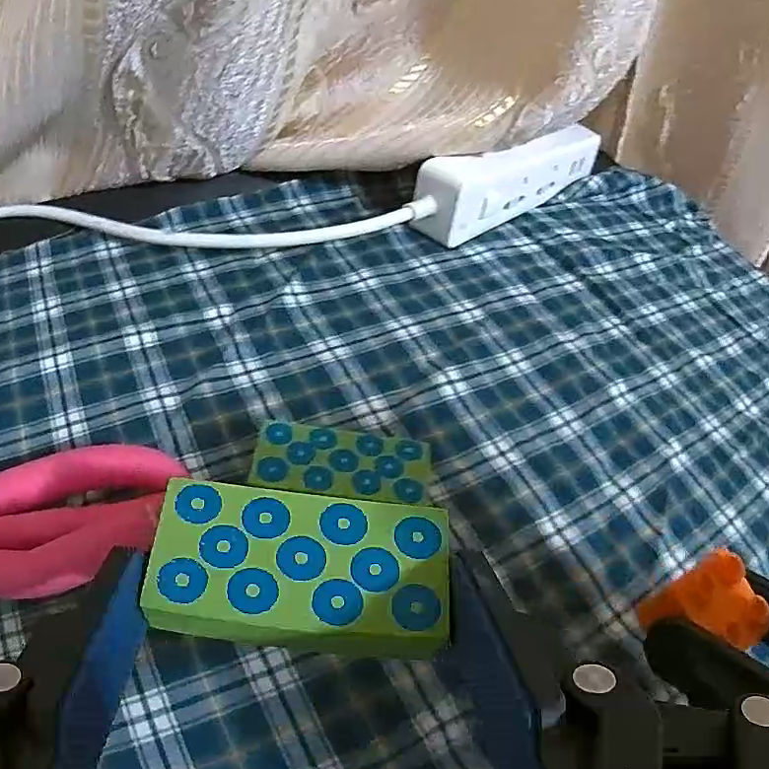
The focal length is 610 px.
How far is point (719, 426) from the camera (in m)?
0.241
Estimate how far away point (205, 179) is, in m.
0.345
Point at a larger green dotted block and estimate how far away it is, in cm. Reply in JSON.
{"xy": [244, 565], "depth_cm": 11.4}
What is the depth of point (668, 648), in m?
0.129
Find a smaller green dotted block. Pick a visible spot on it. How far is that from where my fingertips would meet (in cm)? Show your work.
Where the fingertips would meet: at (293, 556), depth ≈ 13.1 cm
Smaller green dotted block: at (294, 458), depth ≈ 20.4 cm
Ahead = object depth − fingertip depth = 20.4 − 13.1 = 7.3 cm
Right of the fingertips ≈ 0.0 cm
Down from the fingertips ≈ -1.4 cm
Straight-line distance = √(ahead² + right² + down²) = √(7.3² + 0.0² + (-1.4)²) = 7.4 cm
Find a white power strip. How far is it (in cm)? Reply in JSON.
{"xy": [480, 191], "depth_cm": 30.9}
